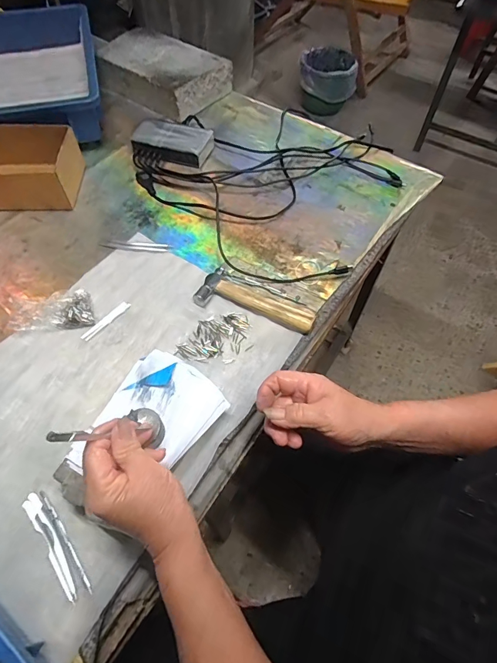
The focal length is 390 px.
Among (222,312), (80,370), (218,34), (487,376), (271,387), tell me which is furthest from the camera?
(218,34)

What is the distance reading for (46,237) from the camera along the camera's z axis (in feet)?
1.897

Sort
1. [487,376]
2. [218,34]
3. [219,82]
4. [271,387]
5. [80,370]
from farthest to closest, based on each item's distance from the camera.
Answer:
[218,34], [487,376], [219,82], [80,370], [271,387]

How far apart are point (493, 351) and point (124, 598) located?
1.044m

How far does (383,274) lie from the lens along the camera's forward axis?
45.77 inches

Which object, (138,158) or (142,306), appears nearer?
(142,306)

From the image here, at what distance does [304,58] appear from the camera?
4.828 ft

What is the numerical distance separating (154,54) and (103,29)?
1.640 metres

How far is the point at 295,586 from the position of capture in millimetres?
806

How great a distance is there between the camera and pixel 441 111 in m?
1.570

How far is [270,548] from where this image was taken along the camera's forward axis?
83.6cm

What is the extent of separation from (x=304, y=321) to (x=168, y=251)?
0.225 m

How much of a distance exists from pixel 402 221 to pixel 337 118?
1276 mm

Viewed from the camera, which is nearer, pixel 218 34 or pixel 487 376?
pixel 487 376

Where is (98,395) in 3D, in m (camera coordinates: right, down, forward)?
(-0.172, 0.074, 0.451)

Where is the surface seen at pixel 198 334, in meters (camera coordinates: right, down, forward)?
(-0.064, 0.004, 0.496)

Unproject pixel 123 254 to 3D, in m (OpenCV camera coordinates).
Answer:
(-0.177, -0.109, 0.557)

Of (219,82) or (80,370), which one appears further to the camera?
(219,82)

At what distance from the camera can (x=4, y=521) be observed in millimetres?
379

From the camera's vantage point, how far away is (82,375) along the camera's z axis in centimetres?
46.6

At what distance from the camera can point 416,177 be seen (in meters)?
0.644

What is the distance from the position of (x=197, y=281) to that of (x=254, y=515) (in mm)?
575

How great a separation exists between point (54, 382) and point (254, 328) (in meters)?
0.246
